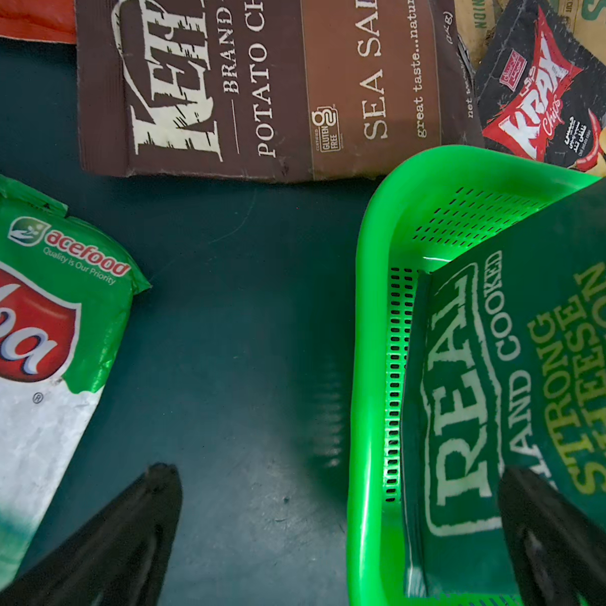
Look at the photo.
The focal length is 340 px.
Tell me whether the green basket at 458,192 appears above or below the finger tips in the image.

Above.

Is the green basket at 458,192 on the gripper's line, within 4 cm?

No.

